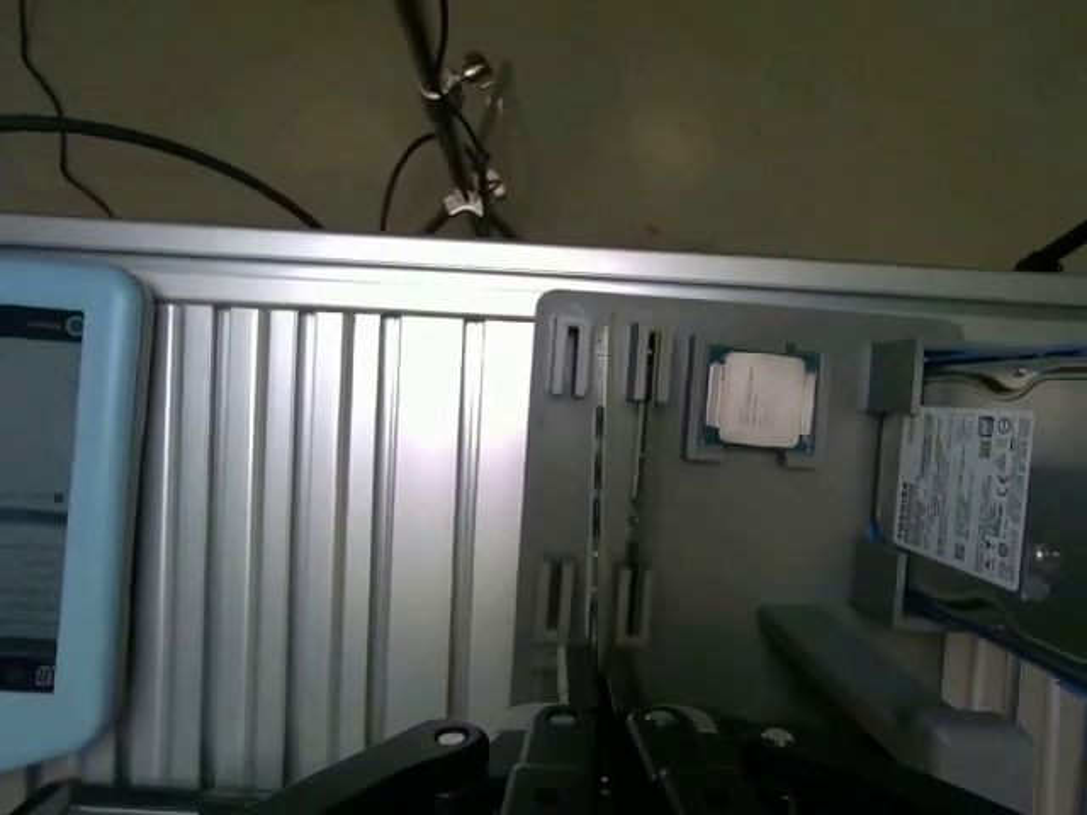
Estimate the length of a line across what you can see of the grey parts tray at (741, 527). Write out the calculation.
True size ≈ 19.5 cm
Edges: (722, 709), (750, 304)
Size in pixels = √((750 − 722)² + (709 − 304)²) = 406 px
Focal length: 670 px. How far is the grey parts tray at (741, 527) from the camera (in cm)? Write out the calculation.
Distance = focal length × true size / size in pixels = 670 × 19.5 / 406 = 32.2 cm
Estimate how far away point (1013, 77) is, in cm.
120.5
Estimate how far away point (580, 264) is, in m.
0.32
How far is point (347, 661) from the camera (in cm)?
32.3
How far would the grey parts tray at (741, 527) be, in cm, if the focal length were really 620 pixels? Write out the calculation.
Distance = focal length × true size / size in pixels = 620 × 19.5 / 406 = 29.8 cm
